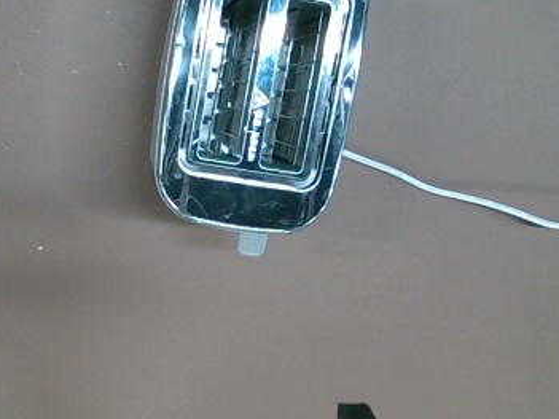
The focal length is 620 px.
Which one is closer to the lens, the spot at (x=193, y=147) or the spot at (x=140, y=368), in this image?
Answer:
the spot at (x=193, y=147)
Is the spot at (x=454, y=319) nearer the camera than the spot at (x=37, y=273) is? Return a boolean.
Answer:
false
Guess how far the spot at (x=526, y=324) is from the lens. Report lengths in centimetres. Round it.
Answer:
80 cm
The spot at (x=446, y=214) closer than the spot at (x=150, y=8)? Return a boolean.
Answer:
false
